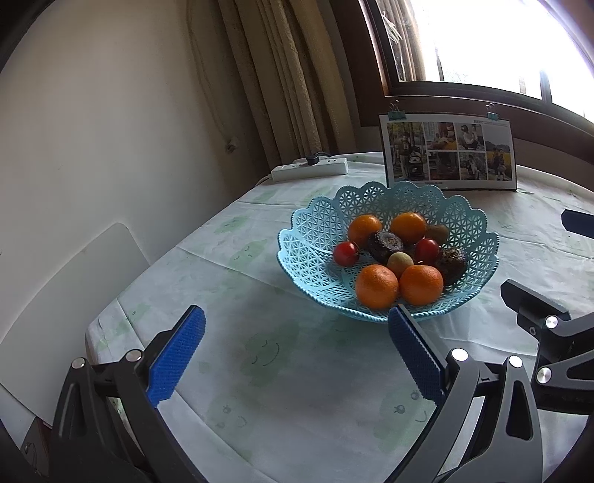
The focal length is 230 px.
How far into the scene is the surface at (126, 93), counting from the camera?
42.8 centimetres
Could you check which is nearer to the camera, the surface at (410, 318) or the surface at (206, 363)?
the surface at (410, 318)
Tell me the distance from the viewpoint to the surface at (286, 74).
63.4 centimetres
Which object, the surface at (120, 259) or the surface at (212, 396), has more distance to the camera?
the surface at (120, 259)
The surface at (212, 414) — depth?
13.8 centimetres
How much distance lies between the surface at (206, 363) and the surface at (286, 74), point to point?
83.5 centimetres
